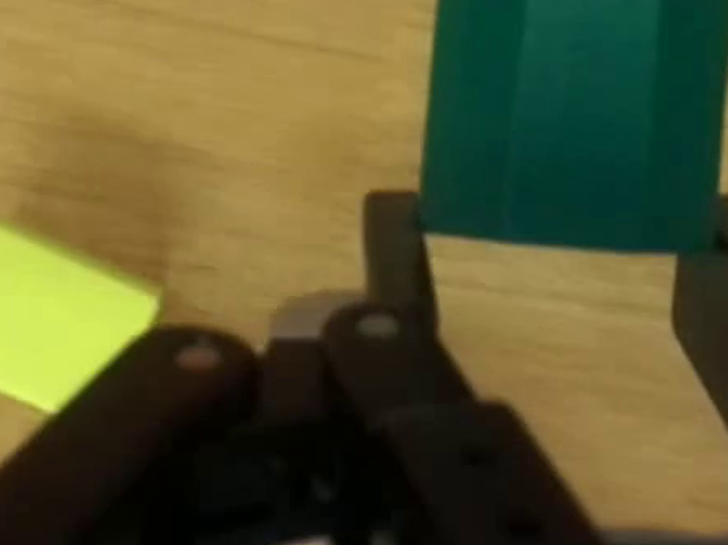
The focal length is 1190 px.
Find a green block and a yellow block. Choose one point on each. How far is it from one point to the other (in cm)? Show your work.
Green block: at (585, 18), depth: about 14.9 cm
Yellow block: at (43, 311), depth: about 20.9 cm
Gap in the image plane: about 9.4 cm
Depth gap = 20.9 - 14.9 = 6.0 cm
Straight-line distance = sqrt(gap in the image plane^2 + depth gap^2) = sqrt(9.4^2 + 6.0^2) = 11.2 cm
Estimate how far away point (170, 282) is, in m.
0.241
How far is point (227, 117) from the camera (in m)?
0.238
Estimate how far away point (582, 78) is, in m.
0.150
